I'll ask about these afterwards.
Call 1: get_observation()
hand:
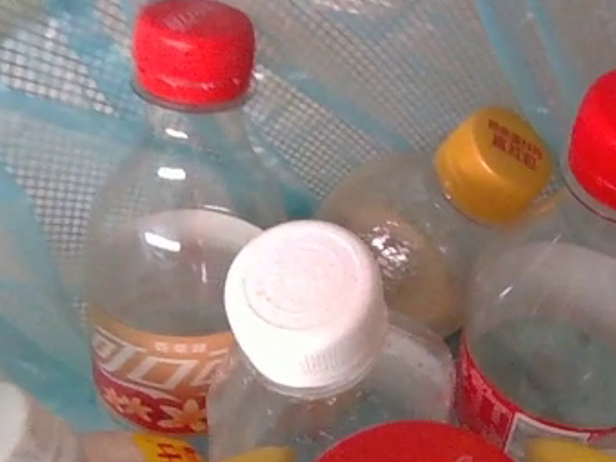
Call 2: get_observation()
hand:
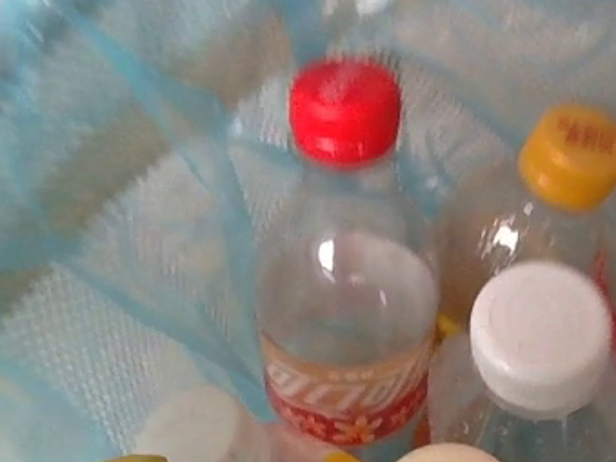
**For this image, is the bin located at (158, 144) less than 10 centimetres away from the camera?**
no

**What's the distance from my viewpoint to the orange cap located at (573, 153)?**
21.0 centimetres

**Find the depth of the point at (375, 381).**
22.3 centimetres

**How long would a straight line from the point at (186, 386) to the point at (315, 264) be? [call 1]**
8.3 centimetres

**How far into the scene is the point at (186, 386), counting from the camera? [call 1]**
21.4 centimetres

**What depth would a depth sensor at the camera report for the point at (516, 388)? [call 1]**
18.0 centimetres

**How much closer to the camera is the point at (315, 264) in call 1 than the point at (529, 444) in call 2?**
2.7 centimetres

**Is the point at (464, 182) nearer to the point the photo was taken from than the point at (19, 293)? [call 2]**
no

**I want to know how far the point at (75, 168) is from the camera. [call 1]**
21.0 centimetres

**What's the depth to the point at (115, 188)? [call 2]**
17.9 centimetres

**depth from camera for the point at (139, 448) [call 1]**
19.8 centimetres

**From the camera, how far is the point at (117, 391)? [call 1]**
21.9 centimetres

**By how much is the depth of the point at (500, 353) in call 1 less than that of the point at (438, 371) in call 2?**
3.8 centimetres

